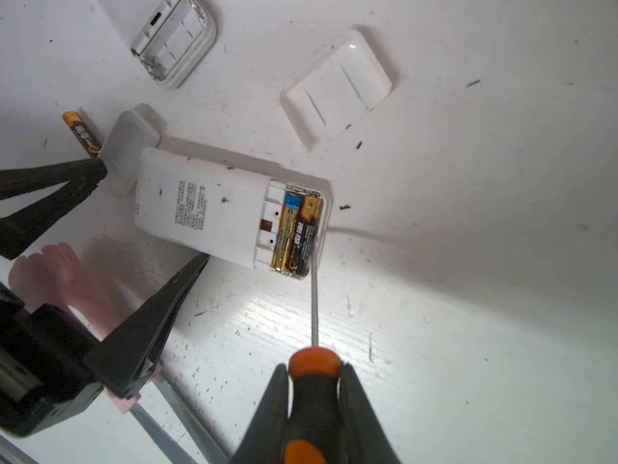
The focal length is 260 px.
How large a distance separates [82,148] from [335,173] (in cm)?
20.1

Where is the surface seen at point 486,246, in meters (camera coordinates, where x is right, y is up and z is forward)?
(0.092, -0.007, 0.133)

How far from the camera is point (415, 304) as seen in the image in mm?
146

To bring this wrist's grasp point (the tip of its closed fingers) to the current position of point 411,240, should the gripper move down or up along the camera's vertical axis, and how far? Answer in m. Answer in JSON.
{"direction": "up", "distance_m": 0.045}

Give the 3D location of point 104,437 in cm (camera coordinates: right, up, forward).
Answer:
(-17.7, -16.6, 23.1)

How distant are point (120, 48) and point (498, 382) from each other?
0.31 metres

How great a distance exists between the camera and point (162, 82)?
0.17 metres

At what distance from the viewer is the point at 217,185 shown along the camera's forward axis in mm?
156

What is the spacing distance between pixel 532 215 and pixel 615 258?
0.128 ft

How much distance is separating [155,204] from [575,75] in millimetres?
233

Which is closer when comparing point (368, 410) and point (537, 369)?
point (368, 410)

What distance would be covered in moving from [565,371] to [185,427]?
246 mm

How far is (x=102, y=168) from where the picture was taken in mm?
175

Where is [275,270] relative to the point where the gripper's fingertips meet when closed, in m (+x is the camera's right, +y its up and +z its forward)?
(-0.021, 0.028, 0.059)

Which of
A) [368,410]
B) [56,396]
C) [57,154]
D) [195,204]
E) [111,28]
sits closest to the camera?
[368,410]

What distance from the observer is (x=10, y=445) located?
0.889ft

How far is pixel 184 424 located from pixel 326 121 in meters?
0.23

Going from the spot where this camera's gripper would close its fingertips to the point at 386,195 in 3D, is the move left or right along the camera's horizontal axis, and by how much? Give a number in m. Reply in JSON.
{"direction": "right", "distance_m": 0.042}

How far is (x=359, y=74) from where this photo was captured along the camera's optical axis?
0.14 m

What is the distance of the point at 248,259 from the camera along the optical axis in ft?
0.51

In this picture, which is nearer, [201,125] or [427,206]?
[427,206]

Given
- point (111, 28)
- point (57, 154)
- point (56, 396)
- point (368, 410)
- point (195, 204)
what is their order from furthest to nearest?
point (57, 154), point (111, 28), point (195, 204), point (56, 396), point (368, 410)

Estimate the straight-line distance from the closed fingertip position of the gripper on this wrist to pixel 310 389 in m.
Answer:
0.02

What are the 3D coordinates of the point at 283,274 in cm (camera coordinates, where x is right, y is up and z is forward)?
(-1.6, -2.5, 16.8)

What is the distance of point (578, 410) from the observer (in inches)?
5.06

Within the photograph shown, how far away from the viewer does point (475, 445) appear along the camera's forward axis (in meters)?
0.14
